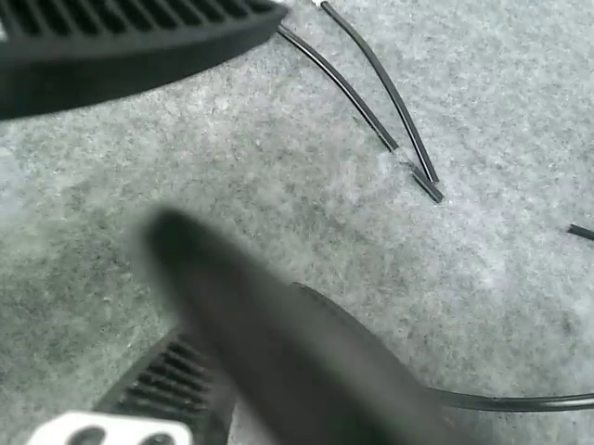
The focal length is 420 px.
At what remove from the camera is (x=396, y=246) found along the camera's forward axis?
7.82 inches

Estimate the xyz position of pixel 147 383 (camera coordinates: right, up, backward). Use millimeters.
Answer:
(-31, -31, -81)

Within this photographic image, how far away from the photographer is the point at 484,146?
0.745 ft

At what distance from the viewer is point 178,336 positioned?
9.7 centimetres

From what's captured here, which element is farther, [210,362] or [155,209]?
[155,209]

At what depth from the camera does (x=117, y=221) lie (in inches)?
7.36

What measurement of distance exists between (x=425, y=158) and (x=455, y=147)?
0.064 feet

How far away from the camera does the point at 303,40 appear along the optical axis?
241 millimetres

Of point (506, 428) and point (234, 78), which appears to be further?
point (234, 78)

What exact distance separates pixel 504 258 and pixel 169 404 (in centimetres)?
17.5

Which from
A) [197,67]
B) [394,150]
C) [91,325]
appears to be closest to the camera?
[197,67]

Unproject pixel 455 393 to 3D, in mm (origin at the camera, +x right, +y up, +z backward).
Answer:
(63, -72, -177)

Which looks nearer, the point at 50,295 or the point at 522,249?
the point at 50,295

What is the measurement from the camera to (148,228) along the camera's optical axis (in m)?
0.187

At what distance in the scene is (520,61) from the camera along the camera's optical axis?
254 mm

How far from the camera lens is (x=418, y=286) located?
0.193 metres

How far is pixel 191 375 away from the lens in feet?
0.290

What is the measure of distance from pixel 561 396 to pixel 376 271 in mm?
96

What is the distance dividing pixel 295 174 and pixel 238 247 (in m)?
0.047

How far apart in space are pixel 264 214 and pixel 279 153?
34 millimetres

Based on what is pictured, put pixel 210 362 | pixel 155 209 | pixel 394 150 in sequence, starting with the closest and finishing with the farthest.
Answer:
pixel 210 362 → pixel 155 209 → pixel 394 150

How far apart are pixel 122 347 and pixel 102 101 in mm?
134

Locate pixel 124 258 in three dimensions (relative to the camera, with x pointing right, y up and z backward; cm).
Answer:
(-7.8, -1.5, -18.1)
